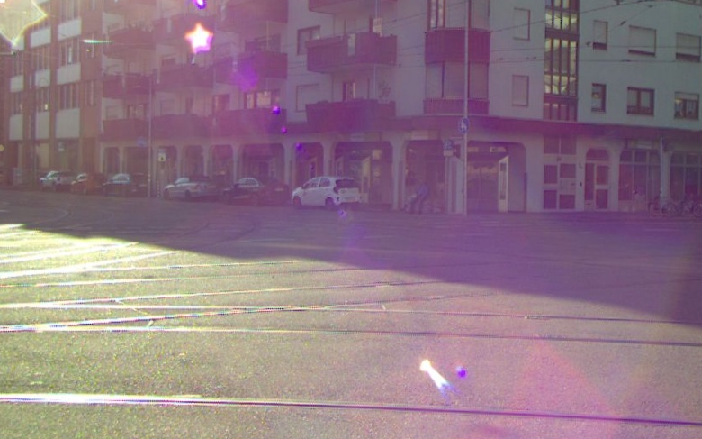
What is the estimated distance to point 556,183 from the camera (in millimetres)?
40026

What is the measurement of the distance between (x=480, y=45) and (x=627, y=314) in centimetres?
2768

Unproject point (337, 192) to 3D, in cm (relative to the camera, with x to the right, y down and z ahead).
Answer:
(-63, -114, 3913)

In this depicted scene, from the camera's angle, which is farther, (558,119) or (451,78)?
(558,119)

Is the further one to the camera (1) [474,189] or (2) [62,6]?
(2) [62,6]

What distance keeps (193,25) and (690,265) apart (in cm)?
3961

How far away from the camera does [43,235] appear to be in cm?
1732

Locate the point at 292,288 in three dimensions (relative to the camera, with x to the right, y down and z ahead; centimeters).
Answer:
(-74, 81, 1101)

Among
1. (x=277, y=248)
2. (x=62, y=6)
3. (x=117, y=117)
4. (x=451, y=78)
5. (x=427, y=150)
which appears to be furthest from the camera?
(x=62, y=6)

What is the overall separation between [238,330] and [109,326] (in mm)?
1193

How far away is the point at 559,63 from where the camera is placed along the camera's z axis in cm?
4087

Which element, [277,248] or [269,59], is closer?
[277,248]

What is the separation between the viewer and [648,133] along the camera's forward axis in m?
43.0

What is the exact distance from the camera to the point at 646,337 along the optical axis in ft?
28.0

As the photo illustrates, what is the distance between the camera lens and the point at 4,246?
1539cm

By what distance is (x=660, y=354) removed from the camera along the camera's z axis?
7.72 m

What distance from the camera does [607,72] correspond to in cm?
4146

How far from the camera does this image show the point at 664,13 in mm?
43465

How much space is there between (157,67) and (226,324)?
4563 centimetres

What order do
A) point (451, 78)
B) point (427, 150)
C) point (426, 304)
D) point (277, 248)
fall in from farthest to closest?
point (427, 150) → point (451, 78) → point (277, 248) → point (426, 304)

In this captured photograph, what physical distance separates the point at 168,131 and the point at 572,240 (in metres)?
39.2

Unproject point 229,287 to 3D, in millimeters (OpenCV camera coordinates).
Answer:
(-1508, 794, 10974)

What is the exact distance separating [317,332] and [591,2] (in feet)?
117
